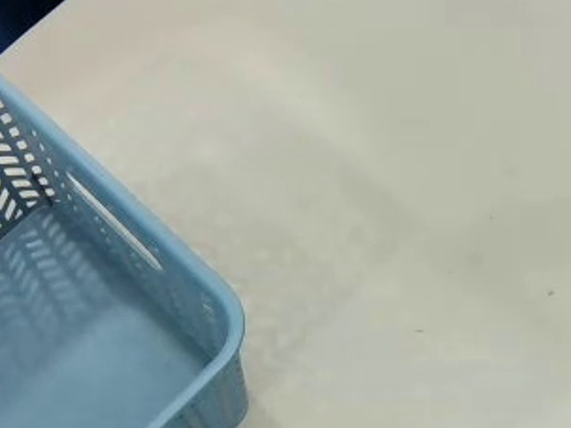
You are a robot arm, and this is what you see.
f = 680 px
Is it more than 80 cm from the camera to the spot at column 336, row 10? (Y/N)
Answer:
N
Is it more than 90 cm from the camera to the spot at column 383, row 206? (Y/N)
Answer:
N
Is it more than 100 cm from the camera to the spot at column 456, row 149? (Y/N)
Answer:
N
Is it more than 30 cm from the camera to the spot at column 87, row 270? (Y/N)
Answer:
Y
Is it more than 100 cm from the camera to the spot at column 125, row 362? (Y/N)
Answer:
N
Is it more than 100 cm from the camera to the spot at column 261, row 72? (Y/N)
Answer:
N
